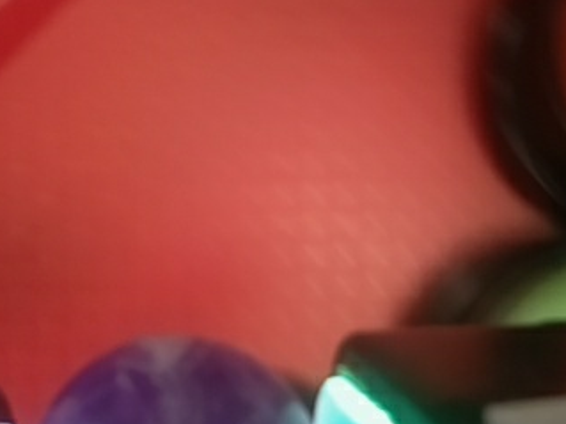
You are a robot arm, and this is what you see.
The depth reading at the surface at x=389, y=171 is 16.1cm.
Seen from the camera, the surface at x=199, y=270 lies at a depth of 15.2cm.
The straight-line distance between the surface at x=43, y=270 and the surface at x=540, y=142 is 13.0cm.
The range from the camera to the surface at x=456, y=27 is 16.6cm.
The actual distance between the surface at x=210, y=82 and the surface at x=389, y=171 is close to 5.3cm.
